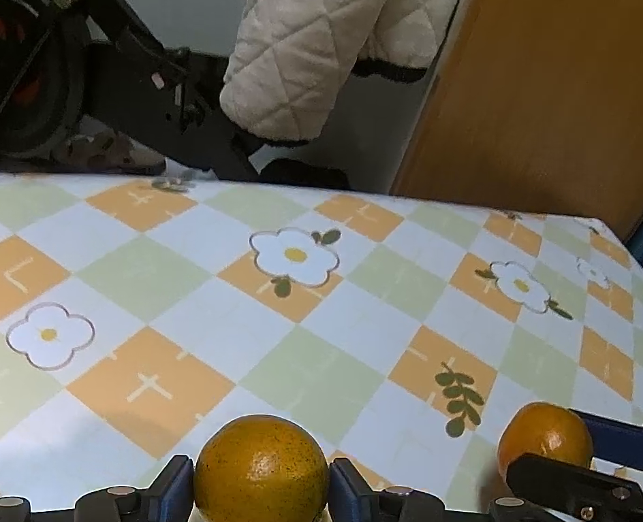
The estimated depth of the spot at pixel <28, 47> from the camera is 86.1 cm.
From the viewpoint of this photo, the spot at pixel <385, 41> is 68.9 cm away.
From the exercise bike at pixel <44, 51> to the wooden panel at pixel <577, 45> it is 94.6 cm.
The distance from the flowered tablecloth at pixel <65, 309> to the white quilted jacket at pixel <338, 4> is 54.4 cm.
